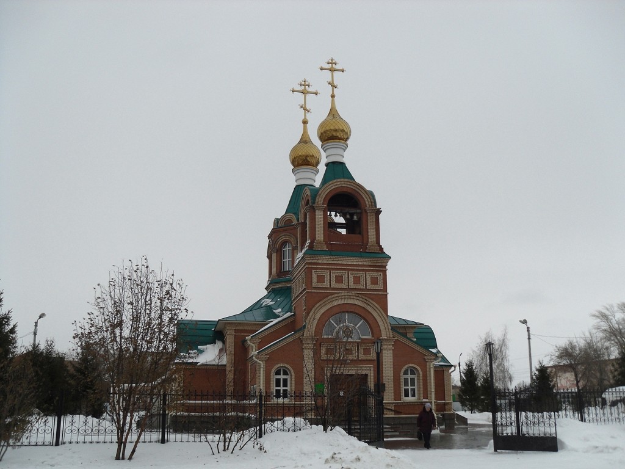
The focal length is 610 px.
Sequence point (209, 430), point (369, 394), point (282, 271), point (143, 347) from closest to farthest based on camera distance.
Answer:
point (143, 347), point (369, 394), point (209, 430), point (282, 271)

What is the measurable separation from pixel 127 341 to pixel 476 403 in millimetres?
33181

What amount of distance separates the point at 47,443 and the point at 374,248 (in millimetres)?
14928

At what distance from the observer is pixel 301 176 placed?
118ft

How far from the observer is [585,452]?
14.7 metres

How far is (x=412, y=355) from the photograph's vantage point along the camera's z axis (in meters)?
25.8

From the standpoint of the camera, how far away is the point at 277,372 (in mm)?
24891

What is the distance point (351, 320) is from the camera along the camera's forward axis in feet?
83.4

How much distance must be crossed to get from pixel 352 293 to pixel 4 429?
14.8 m

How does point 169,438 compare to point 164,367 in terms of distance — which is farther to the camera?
point 169,438

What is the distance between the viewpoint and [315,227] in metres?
26.1

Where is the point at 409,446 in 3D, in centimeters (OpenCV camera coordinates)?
(298, 648, 1873)

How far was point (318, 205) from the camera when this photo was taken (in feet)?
86.0

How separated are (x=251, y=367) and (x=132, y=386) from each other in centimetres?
1257

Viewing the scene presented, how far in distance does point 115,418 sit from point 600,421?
45.6ft

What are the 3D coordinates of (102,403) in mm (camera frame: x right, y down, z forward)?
(-5634, 4551, 16422)

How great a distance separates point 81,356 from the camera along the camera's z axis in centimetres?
1795

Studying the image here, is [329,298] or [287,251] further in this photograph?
[287,251]

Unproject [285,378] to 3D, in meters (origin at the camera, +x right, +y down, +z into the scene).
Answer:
(-1.08, 5.87, 24.94)

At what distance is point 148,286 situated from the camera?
1520 centimetres

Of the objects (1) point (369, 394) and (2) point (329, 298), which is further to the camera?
(2) point (329, 298)

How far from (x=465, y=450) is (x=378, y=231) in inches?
447

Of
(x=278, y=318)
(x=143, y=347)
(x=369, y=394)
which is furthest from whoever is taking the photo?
(x=278, y=318)
